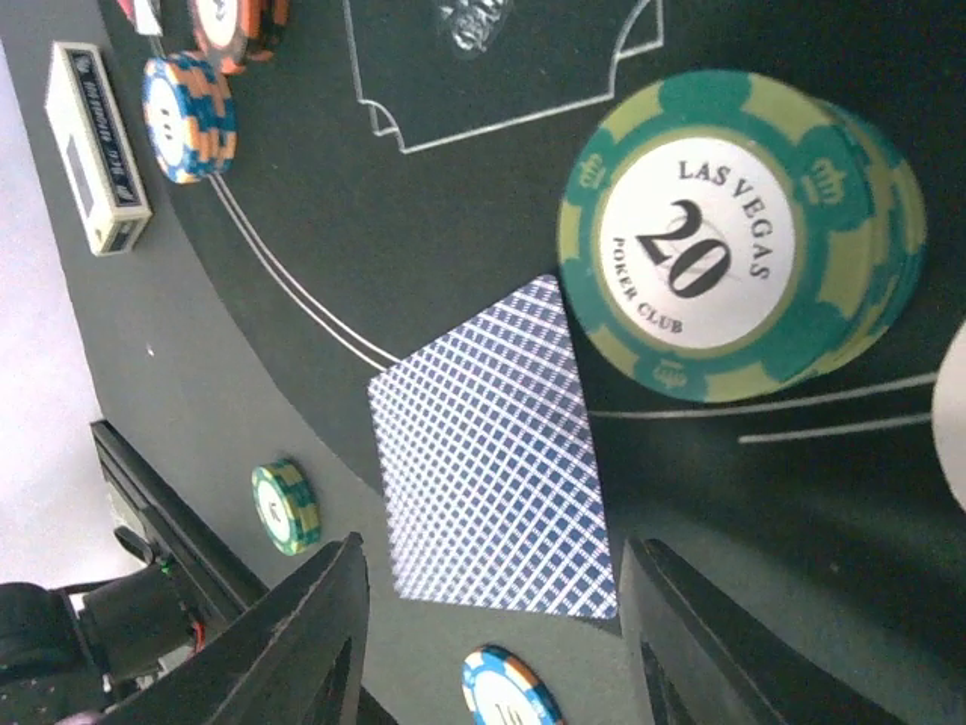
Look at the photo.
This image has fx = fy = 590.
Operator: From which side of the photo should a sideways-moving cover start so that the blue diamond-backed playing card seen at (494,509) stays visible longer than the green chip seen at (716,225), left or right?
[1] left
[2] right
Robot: [2] right
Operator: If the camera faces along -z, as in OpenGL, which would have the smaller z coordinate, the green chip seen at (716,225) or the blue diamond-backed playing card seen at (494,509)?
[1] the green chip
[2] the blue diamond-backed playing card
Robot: [2] the blue diamond-backed playing card
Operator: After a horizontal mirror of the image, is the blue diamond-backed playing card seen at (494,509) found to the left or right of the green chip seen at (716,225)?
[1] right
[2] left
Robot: [1] right
